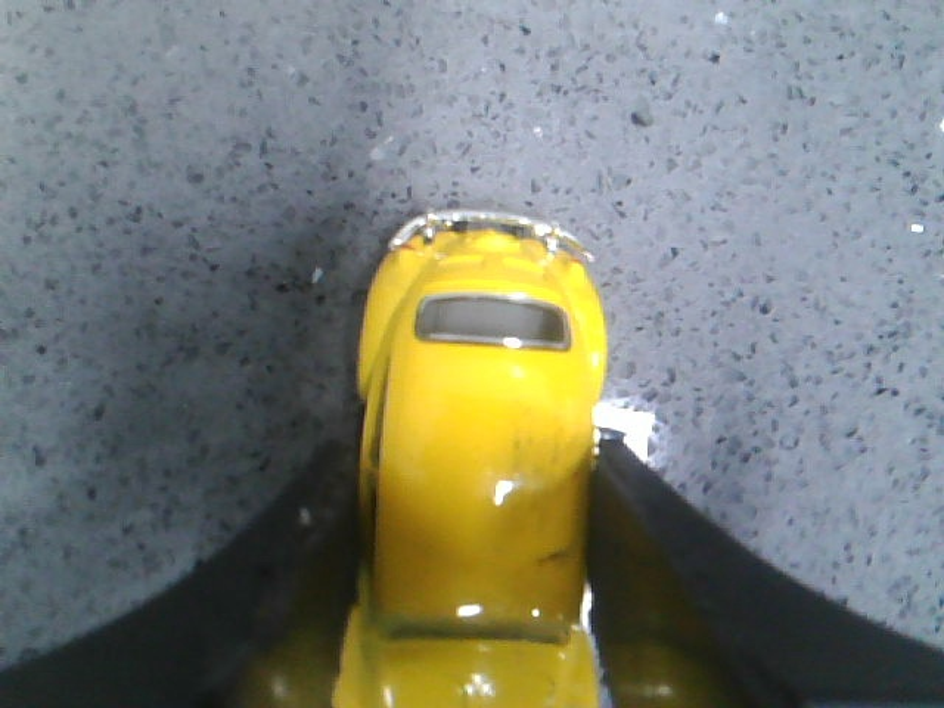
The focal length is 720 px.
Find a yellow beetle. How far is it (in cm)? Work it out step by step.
Position in the image: (483, 360)
Endpoints: (361, 458), (594, 463)
Size in pixels = sqrt((594 - 361)**2 + (463 - 458)**2) = 233 px
Real size ~ 3.5 cm
Depth = focal length * real size / size in pixels = 720 * 3.5 / 233 = 10.8 cm
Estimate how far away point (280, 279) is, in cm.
14.6
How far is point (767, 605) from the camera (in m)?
0.07
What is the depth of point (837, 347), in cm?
15.3
